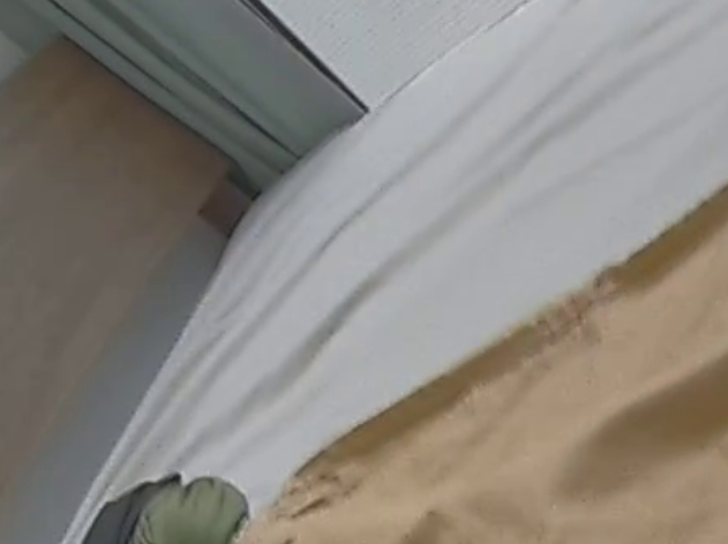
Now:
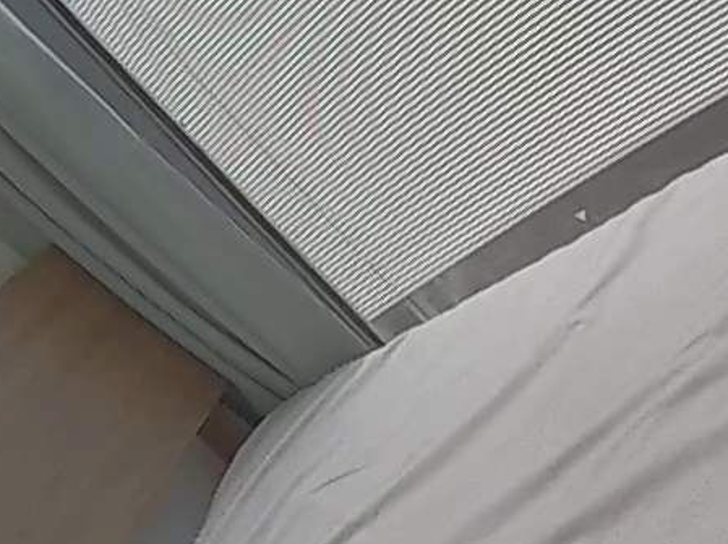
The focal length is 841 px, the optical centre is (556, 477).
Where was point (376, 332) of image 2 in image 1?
[372, 104]
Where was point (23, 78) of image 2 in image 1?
out of view
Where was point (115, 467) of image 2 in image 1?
[128, 231]
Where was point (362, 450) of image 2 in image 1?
[359, 173]
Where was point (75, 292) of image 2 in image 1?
[84, 78]
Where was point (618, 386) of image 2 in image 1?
[587, 50]
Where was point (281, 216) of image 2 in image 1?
out of view
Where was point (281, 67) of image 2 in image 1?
out of view
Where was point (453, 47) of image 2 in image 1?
out of view
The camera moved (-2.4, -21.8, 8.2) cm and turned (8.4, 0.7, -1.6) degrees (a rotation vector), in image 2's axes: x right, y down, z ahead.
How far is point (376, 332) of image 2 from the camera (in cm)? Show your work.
Match in image 1: (372, 104)
Lens distortion: too large to triangulate
Depth by eye ≈ 138.0 cm
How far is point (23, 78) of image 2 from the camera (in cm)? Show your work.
Match in image 1: out of view, so can't triangulate
Depth by eye ≈ 101.9 cm
